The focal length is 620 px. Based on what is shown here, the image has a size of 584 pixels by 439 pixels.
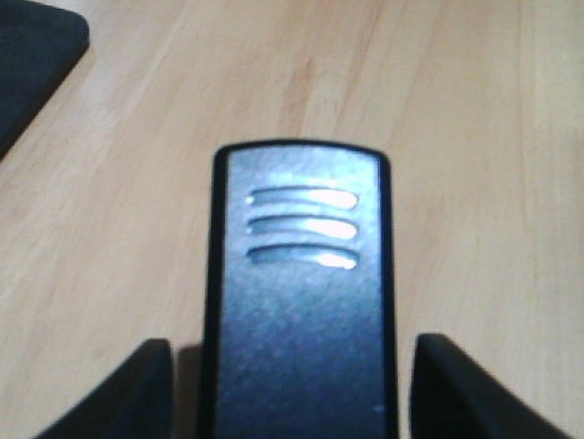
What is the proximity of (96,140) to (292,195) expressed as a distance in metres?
0.15

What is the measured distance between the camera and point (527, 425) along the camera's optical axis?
0.08 metres

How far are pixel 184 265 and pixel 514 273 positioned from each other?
4.30 inches

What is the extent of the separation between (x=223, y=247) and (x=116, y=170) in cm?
13.6

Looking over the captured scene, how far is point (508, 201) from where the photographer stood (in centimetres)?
22.6

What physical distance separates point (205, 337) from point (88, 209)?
0.13 metres

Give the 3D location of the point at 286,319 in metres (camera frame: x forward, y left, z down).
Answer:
(0.100, 0.001, 0.016)

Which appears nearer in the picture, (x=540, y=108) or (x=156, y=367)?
(x=156, y=367)

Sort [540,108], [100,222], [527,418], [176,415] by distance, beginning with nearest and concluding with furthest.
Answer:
[527,418]
[176,415]
[100,222]
[540,108]

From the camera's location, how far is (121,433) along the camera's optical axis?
0.08 meters

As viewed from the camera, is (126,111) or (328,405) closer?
(328,405)

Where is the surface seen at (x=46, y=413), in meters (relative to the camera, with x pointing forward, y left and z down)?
(0.172, 0.067, 0.054)

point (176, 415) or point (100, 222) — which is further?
point (100, 222)

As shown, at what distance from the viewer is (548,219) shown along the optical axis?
0.729ft

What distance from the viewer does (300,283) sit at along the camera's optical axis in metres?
0.10

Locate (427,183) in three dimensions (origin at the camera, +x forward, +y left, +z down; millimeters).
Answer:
(230, -50, -14)

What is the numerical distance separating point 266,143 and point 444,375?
0.05 meters

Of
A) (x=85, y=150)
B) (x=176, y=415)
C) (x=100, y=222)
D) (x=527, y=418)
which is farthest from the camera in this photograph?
(x=85, y=150)

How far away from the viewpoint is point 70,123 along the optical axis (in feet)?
0.79

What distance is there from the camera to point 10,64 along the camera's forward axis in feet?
0.83

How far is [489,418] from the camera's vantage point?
0.09m

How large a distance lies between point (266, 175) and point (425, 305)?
0.350 feet

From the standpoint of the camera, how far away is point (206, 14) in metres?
0.30
